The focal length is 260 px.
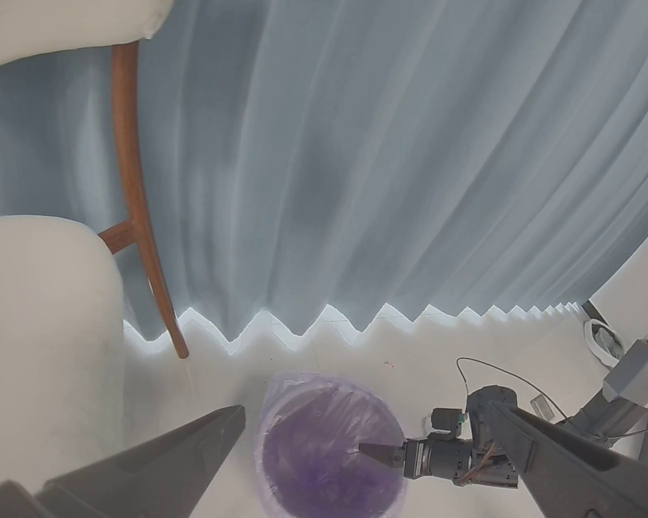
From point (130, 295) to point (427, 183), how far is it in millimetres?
632

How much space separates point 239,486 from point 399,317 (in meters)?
0.712

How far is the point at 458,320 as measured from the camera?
0.961 m

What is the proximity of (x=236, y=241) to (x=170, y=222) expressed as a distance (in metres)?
0.178

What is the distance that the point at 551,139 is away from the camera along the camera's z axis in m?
0.415

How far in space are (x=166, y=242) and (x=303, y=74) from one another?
407mm

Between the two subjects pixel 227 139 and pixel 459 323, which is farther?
pixel 459 323

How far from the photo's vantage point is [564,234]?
69.7 centimetres

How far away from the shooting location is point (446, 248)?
2.192ft

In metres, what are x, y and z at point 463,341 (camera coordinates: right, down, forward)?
(0.532, 0.314, 0.876)

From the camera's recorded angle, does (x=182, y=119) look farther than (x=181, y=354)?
No

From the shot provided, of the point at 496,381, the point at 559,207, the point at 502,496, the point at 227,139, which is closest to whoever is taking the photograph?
the point at 227,139

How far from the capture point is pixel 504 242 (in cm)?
68.4

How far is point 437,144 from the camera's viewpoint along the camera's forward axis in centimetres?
43.4

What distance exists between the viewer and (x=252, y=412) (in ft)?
1.737

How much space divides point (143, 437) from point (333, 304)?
23.54 inches

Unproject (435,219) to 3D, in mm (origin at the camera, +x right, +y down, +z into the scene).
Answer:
(222, -83, 492)

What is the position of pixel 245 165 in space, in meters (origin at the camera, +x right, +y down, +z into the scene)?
(-0.108, -0.126, 0.342)

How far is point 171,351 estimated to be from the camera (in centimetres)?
57.7

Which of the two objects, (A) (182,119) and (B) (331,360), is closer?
(A) (182,119)

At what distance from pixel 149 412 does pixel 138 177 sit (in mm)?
488

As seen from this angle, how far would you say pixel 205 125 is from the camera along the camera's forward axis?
34.5cm

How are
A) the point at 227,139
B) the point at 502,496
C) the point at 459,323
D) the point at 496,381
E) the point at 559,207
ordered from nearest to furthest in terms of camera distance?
the point at 227,139 → the point at 502,496 → the point at 559,207 → the point at 496,381 → the point at 459,323
